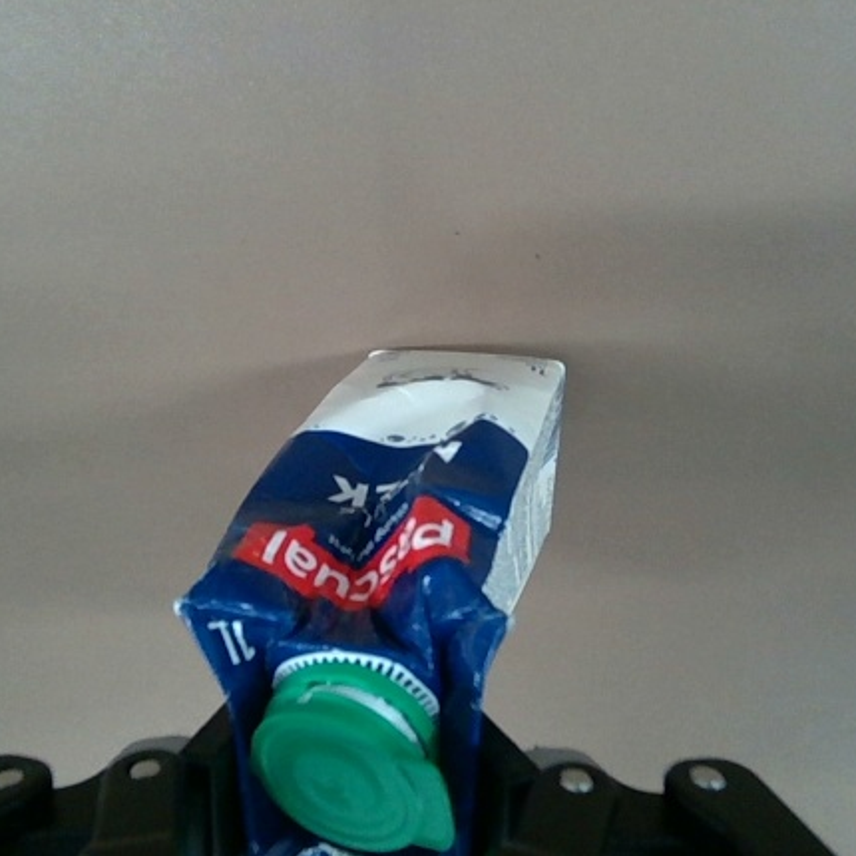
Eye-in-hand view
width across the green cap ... 2.8 centimetres
